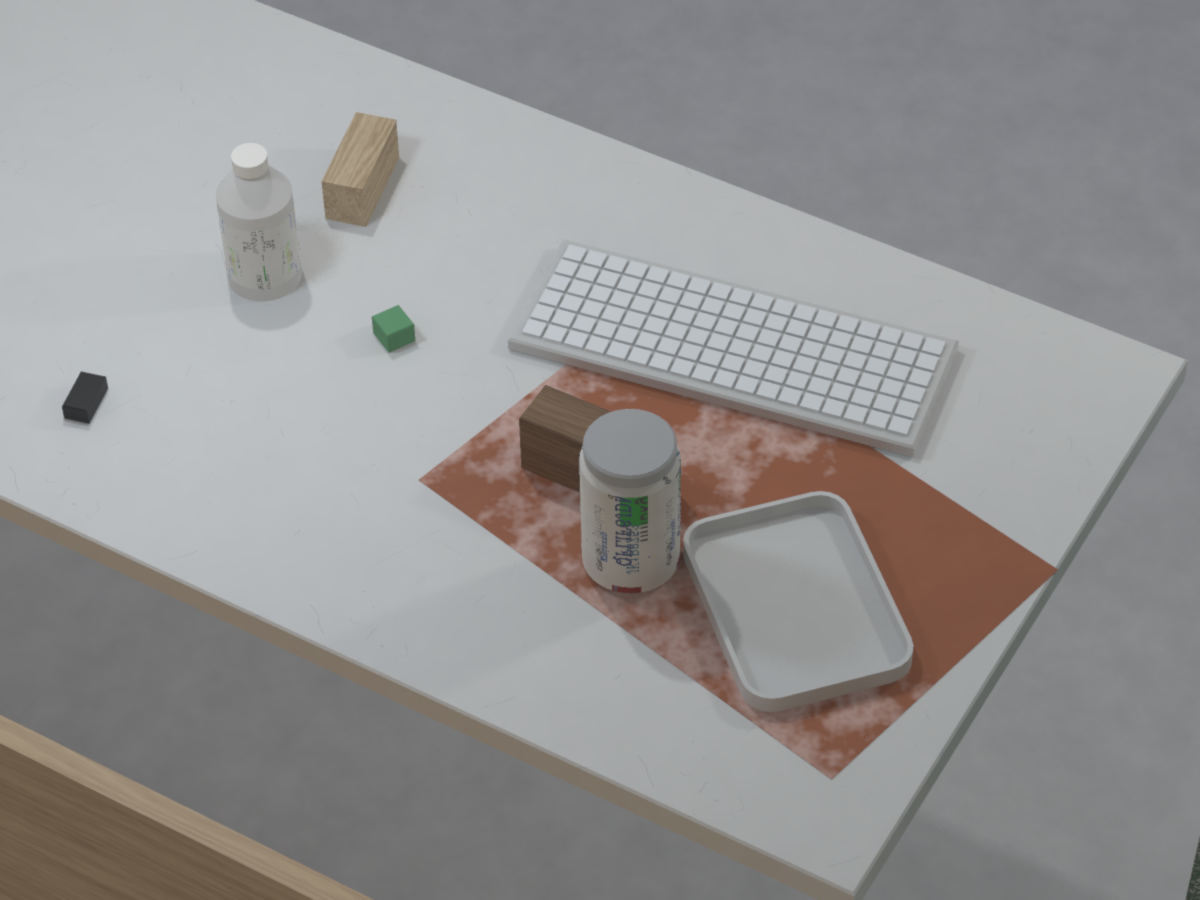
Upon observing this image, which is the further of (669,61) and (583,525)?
(669,61)

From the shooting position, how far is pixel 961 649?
2464mm

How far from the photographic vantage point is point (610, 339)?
2.670 meters

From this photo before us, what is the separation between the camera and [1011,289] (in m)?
3.815

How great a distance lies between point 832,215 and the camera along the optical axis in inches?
153.69

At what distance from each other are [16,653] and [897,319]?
1.222 m

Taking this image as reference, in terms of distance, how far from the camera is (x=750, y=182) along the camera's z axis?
12.941 ft

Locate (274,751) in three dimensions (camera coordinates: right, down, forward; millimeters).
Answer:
(-347, 321, 3373)

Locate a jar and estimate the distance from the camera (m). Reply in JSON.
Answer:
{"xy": [630, 501], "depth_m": 2.414}

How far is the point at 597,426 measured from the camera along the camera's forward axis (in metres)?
2.433

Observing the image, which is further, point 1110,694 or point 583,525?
point 1110,694

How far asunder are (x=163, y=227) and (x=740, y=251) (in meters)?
0.509

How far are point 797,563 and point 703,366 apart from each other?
21.5cm

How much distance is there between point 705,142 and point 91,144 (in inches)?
50.57

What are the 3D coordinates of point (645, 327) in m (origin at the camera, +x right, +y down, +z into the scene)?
(0.038, -0.104, 2.676)

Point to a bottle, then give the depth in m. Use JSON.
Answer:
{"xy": [258, 227], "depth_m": 2.660}

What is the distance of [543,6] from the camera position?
4172mm

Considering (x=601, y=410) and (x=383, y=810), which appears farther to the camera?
(x=383, y=810)

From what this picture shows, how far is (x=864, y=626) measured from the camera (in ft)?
8.124
